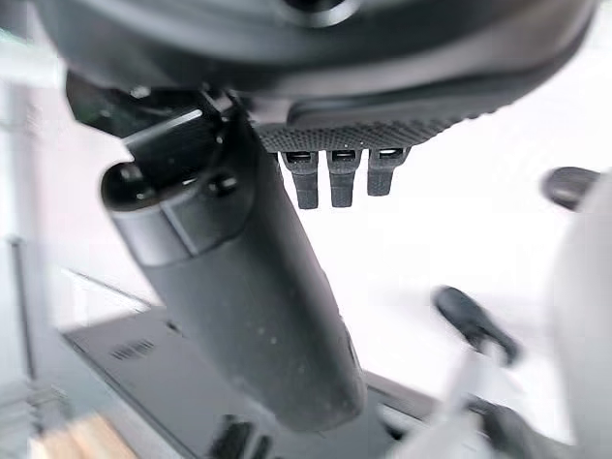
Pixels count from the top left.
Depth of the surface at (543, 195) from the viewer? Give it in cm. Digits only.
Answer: 49.6
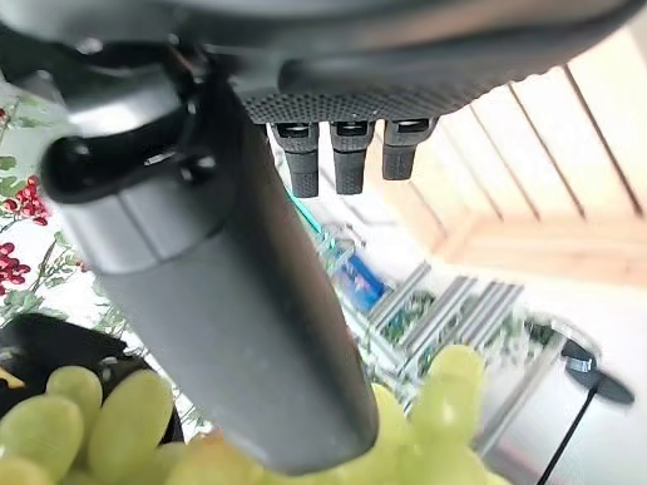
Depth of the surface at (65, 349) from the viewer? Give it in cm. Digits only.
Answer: 14.3
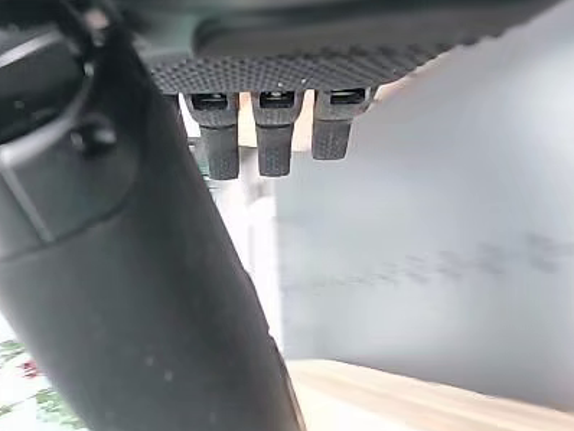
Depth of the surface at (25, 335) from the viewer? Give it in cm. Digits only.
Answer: 6.1
